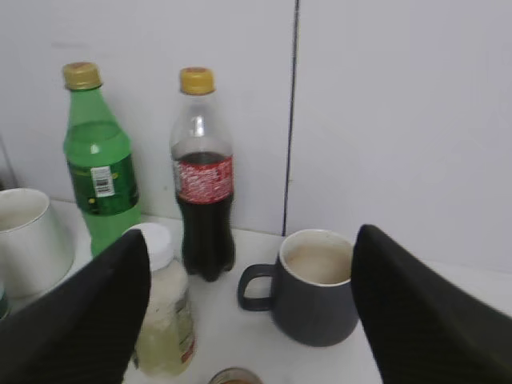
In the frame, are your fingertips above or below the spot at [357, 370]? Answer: In the frame, the fingertips are above the spot at [357, 370].
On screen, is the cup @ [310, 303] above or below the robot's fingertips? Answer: The cup @ [310, 303] appears below the robot's fingertips in the picture.
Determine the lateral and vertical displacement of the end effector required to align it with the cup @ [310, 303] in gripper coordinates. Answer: It's 2.0 inches right and 6.5 inches down.
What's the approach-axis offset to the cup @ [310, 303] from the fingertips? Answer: Roughly 6.4 inches ahead of the tips.
